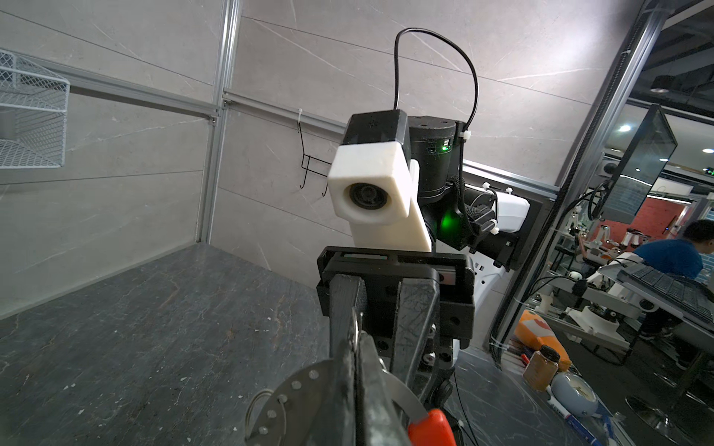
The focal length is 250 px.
Estimate the camera's range to the spot at pixel (623, 163). I need it in inches. Write numbers in words.
eighteen inches
The spot at pixel (573, 108) — depth, in inches? Write numbers in words.
twenty-four inches
Is the spot at pixel (544, 257) more remote from the camera than the spot at pixel (195, 355)? Yes or no?
yes
How far from the camera would you say the spot at pixel (113, 100) is, in inches? Write numbers in words.
twenty-one inches
What depth does the camera see the spot at pixel (513, 361) at, in inches? Write numbers in words.
twenty-nine inches
How far away from the viewer does the spot at pixel (218, 343) sit, in inches? Write numbers in words.
twenty-one inches
